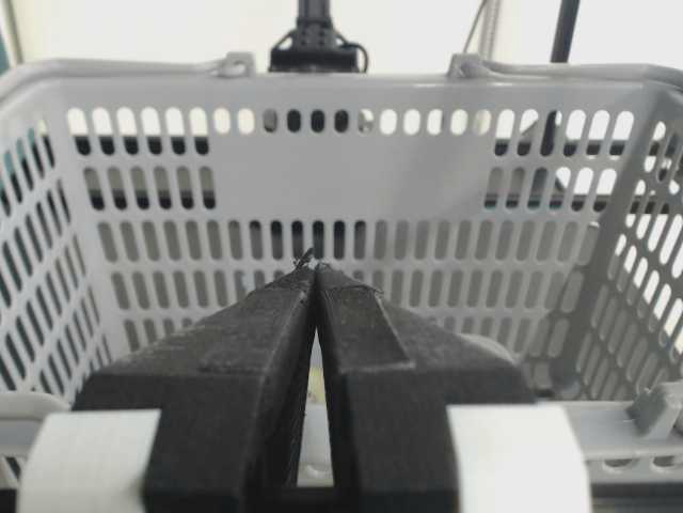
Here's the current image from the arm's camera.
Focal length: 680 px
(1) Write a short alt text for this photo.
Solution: A black gripper with its fingertips close together points into a grey slotted plastic basket.
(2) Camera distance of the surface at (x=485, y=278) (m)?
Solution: 0.524
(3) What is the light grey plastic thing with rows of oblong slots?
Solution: A plastic basket
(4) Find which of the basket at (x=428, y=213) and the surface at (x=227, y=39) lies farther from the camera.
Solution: surface at (x=227, y=39)
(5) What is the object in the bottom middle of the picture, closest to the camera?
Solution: It is a black two-fingered gripper with white patches on its sides.
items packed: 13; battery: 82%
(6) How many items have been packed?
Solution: 13 items
